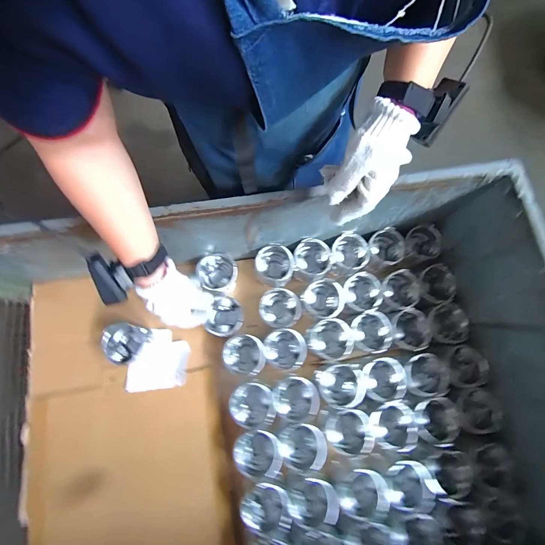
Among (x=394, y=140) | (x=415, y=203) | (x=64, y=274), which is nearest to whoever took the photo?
(x=394, y=140)

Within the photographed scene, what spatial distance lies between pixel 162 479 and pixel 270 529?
10.39 inches

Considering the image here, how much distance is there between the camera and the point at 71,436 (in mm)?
629

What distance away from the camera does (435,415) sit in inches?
25.10

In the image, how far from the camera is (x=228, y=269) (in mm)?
732

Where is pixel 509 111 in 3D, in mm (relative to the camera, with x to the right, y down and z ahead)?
(1504, -1017, 1823)

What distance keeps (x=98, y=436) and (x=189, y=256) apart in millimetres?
453

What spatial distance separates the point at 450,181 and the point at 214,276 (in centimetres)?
54.1

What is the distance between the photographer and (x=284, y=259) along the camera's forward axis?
0.716 meters

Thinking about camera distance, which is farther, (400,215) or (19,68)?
(400,215)

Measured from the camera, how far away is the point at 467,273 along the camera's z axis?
64.7 cm

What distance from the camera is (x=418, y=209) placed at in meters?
0.620

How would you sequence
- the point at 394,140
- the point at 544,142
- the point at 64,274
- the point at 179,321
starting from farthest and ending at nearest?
the point at 544,142 > the point at 64,274 > the point at 179,321 > the point at 394,140

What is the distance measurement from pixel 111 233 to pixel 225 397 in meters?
0.510

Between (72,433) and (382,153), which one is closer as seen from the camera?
(382,153)

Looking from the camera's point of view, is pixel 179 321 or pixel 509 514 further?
pixel 509 514

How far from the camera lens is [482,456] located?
59.4cm

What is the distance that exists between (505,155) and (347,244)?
1818 millimetres

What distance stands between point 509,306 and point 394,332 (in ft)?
0.712

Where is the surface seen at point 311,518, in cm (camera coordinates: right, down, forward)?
(7.7, 48.2, 56.4)

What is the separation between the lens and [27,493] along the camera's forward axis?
0.607 meters

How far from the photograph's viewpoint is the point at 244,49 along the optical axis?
0.180 meters

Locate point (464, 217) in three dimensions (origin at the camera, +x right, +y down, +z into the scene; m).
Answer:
(0.423, -0.121, 0.633)
